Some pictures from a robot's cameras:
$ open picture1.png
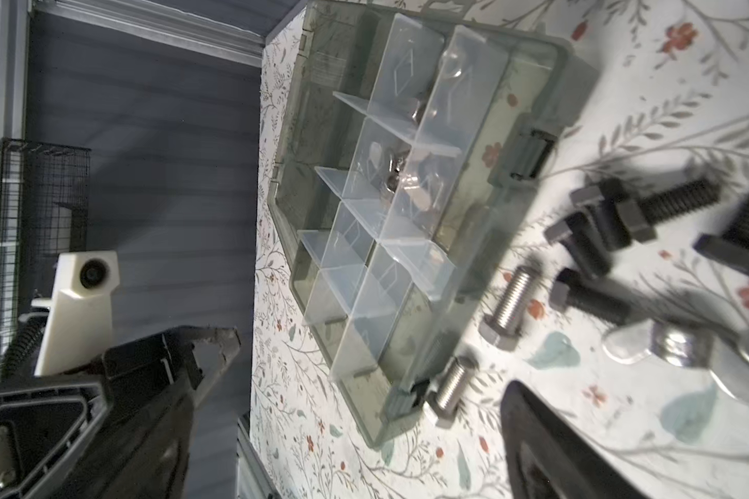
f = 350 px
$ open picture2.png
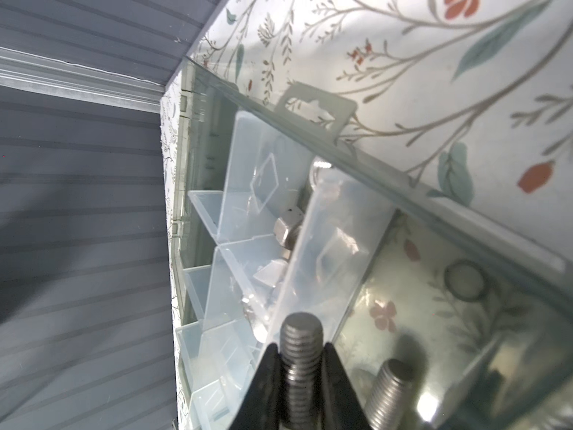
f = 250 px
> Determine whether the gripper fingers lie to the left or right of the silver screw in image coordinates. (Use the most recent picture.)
left
